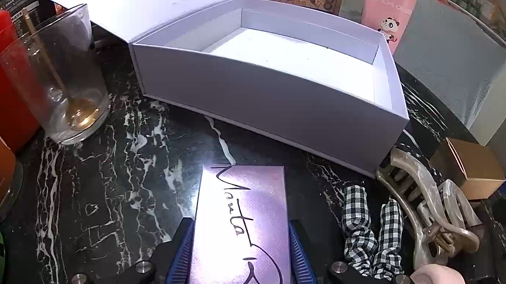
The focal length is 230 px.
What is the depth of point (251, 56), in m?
0.246
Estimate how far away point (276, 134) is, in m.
0.165
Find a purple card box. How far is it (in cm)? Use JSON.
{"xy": [240, 259], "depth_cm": 10.0}
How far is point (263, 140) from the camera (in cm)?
16.8
